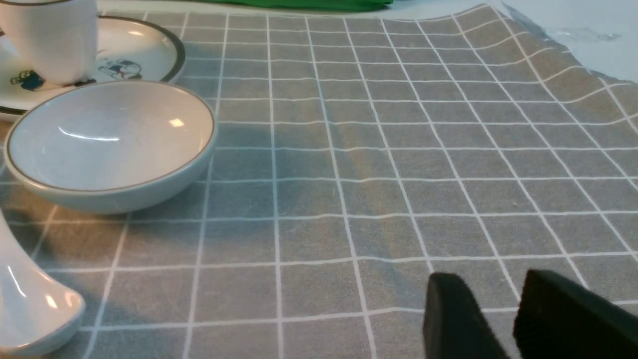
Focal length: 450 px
Depth estimate for the spot at (612, 320), please. Answer in cm. A rough figure will do. Leave out the unit.
=> 9
Depth estimate for the spot at (444, 48), please. Answer in cm. A rough figure will do. Leave out the unit.
=> 53
Depth estimate for the spot at (587, 309), please. Answer in cm. A rough figure will do. Leave out the unit.
=> 10
Depth estimate for the spot at (514, 77), please. Answer in cm. A rough figure will do. Leave out the unit.
=> 49
